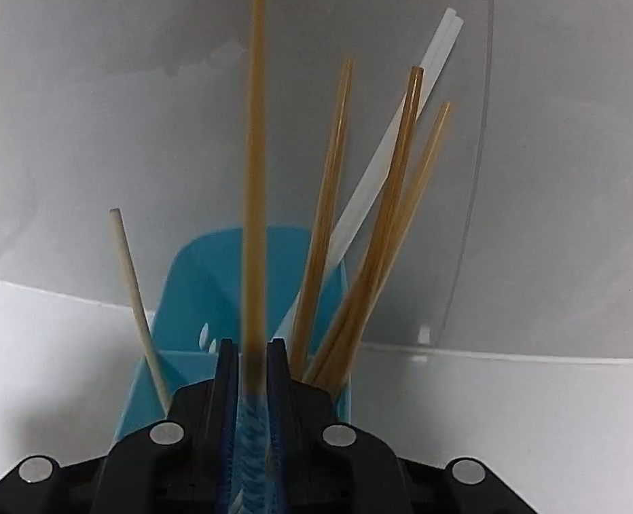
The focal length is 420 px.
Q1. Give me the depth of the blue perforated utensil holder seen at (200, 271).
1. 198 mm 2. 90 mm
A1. 1.

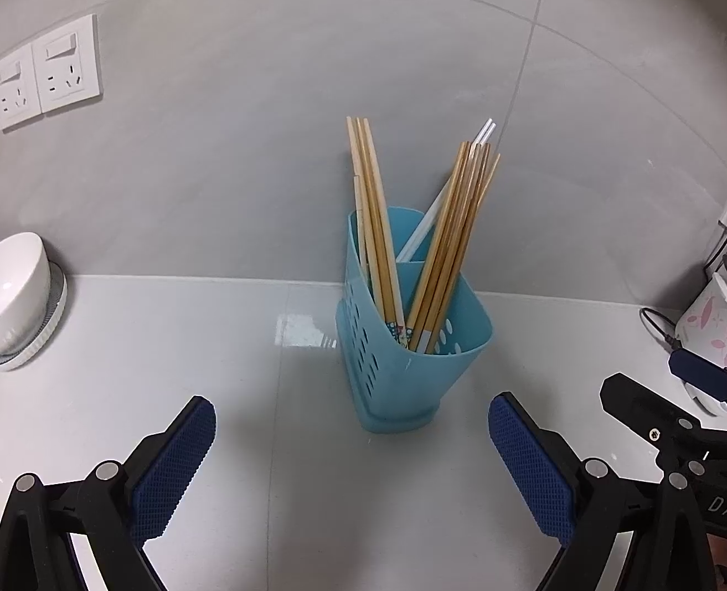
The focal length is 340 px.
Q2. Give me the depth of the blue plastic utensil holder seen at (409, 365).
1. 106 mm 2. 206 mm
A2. 2.

